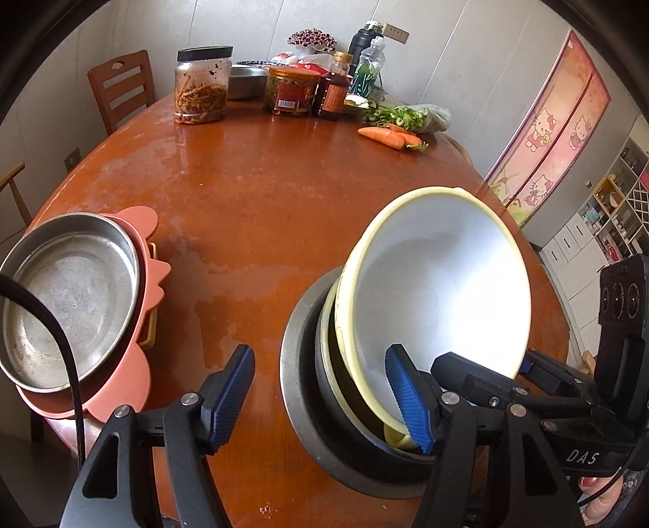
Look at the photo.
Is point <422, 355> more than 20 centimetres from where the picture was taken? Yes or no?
no
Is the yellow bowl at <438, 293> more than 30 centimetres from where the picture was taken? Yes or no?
no
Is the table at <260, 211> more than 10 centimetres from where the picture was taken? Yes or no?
yes
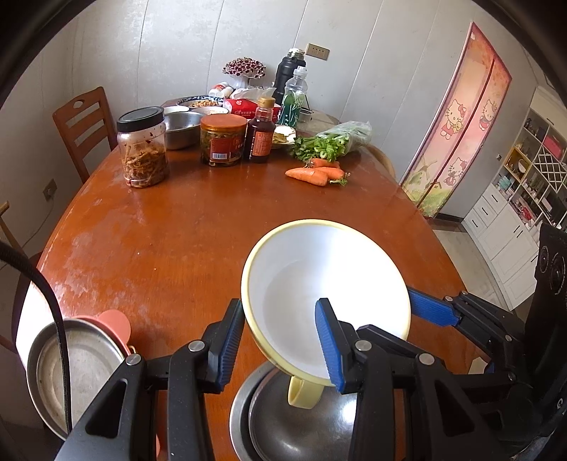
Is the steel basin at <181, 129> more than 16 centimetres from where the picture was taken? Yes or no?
yes
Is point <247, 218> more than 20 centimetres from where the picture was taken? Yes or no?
yes
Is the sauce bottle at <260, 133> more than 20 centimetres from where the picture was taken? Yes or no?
yes
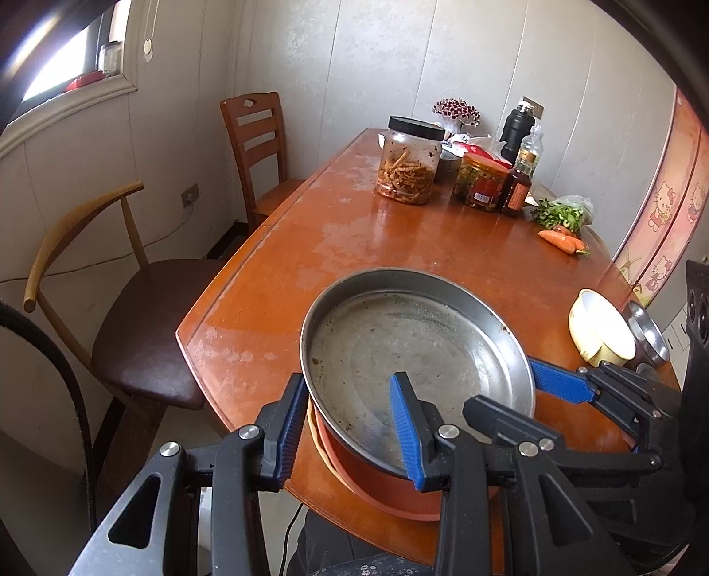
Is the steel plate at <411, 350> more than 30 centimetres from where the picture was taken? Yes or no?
no
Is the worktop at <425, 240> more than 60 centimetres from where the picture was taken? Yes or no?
no
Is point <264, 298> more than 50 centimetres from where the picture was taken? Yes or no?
no
